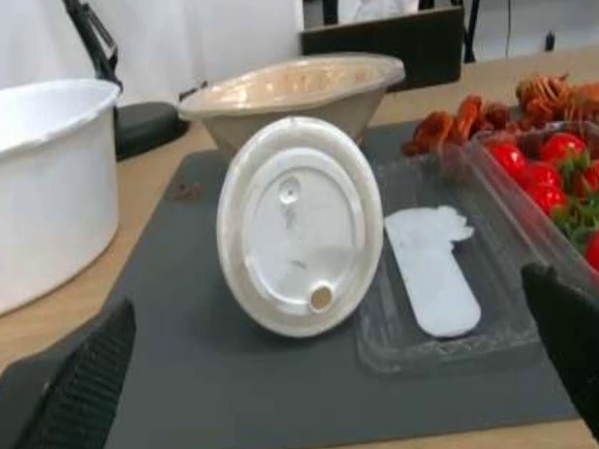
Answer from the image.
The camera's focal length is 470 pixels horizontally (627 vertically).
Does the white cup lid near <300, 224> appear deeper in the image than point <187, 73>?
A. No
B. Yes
A
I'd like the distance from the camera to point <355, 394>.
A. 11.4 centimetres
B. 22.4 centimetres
B
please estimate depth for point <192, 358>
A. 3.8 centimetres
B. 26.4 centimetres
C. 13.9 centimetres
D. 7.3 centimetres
B
